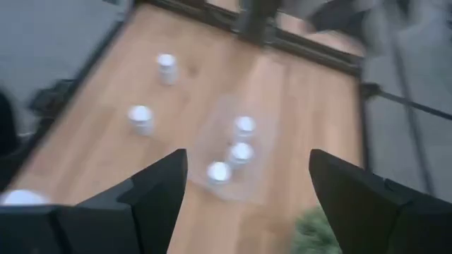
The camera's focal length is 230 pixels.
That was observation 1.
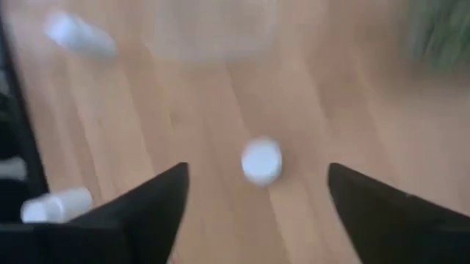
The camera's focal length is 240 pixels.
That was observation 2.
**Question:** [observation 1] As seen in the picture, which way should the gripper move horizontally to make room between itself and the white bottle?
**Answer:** right

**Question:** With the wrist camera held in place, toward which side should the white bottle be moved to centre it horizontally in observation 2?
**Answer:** right

